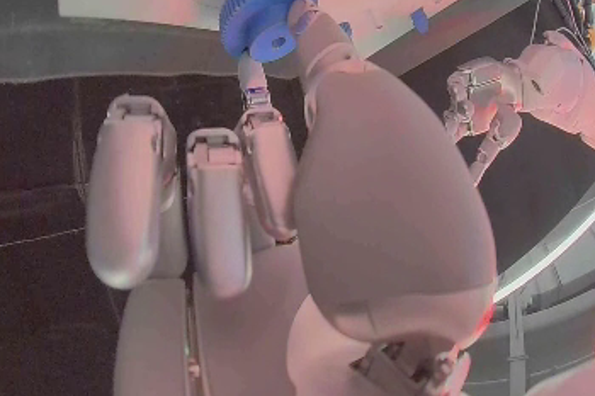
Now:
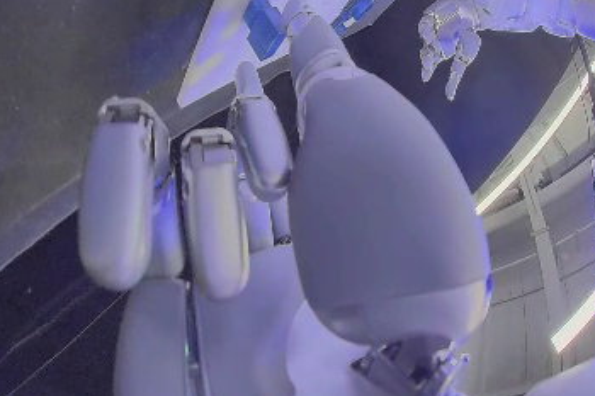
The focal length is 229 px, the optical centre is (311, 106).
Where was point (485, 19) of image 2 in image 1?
[530, 98]
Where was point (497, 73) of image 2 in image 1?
[512, 181]
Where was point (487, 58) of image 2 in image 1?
[505, 161]
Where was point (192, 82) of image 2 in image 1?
out of view
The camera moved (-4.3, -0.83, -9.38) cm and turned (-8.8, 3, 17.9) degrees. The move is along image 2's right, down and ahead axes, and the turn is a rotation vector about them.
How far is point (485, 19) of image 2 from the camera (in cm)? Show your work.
Match in image 1: (530, 98)
Lens distortion: too large to triangulate
Depth by eye ~ 31.2 cm
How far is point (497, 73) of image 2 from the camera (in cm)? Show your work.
Match in image 1: (512, 181)
Lens distortion: too large to triangulate
Depth by eye ~ 108.8 cm
